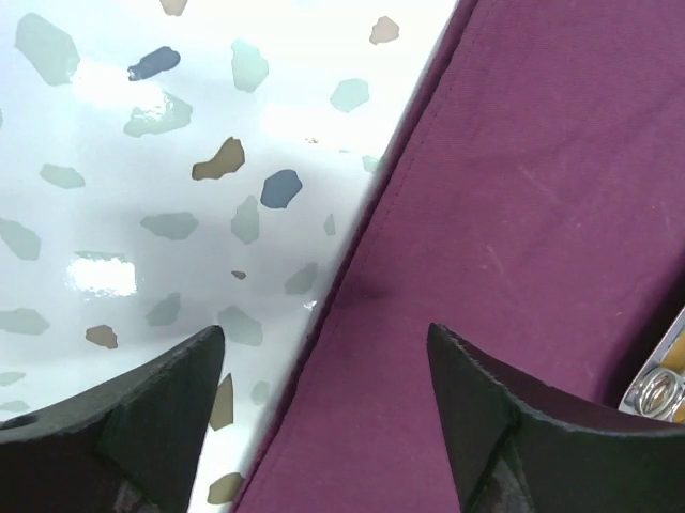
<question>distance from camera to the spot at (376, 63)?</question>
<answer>About 139mm.</answer>
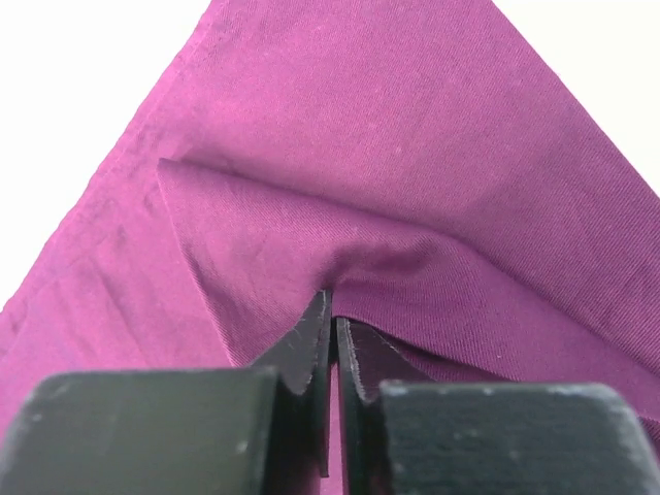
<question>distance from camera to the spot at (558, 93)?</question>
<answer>About 114mm.</answer>
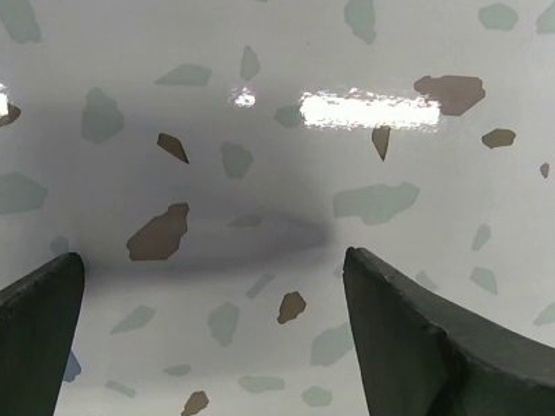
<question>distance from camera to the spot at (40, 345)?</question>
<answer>About 115mm.</answer>
